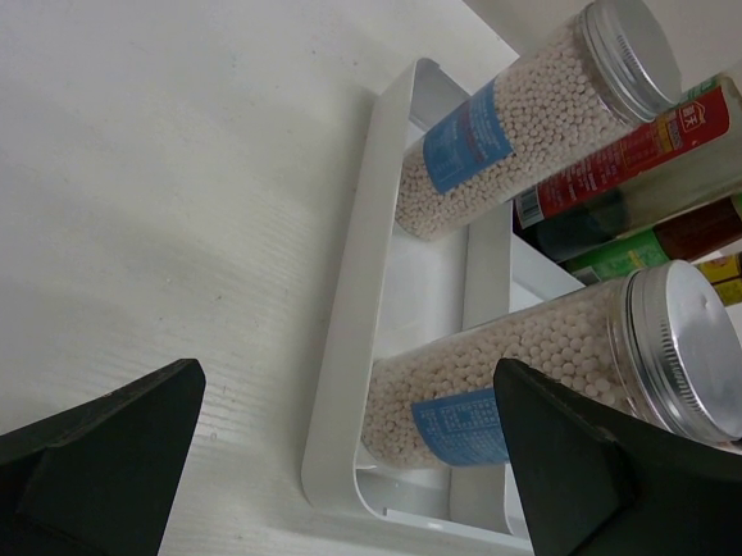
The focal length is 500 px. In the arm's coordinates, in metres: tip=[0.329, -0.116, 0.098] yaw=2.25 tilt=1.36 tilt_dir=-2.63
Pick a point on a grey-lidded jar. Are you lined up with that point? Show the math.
Grey-lidded jar: pixel (604, 76)
Going straight down, the gripper lands at: (228, 419)
Error right in the picture ≈ 0.086 m
Error up in the picture ≈ 0.127 m
Picture right, in the arm's axes = (cos(yaw), sin(yaw)) = (cos(2.25), sin(2.25)) = (-0.628, 0.778)
Picture up, in the arm's axes = (-sin(yaw), cos(yaw)) = (-0.778, -0.628)
Move = error right * picture right + error up * picture up = 0.086 * (-0.628, 0.778) + 0.127 * (-0.778, -0.628) = (-0.153, -0.013) m
Target = tip + move = (0.329, -0.116) + (-0.153, -0.013) = (0.176, -0.129) m
Length of the move = sqrt((-0.153)^2 + (-0.013)^2) = 0.154 m
Lined up (within 0.02 m)? 0.154 >= 0.02, so no
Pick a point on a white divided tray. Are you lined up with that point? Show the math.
White divided tray: pixel (410, 291)
Going straight down, the gripper lands at: (228, 419)
Error right in the picture ≈ 0.104 m
Error up in the picture ≈ 0.089 m
Picture right, in the arm's axes = (cos(yaw), sin(yaw)) = (cos(2.25), sin(2.25)) = (-0.628, 0.778)
Picture up, in the arm's axes = (-sin(yaw), cos(yaw)) = (-0.778, -0.628)
Move = error right * picture right + error up * picture up = 0.104 * (-0.628, 0.778) + 0.089 * (-0.778, -0.628) = (-0.135, 0.025) m
Target = tip + move = (0.329, -0.116) + (-0.135, 0.025) = (0.194, -0.091) m
Length of the move = sqrt((-0.135)^2 + 0.025^2) = 0.137 m
Lined up (within 0.02 m)? 0.137 >= 0.02, so no
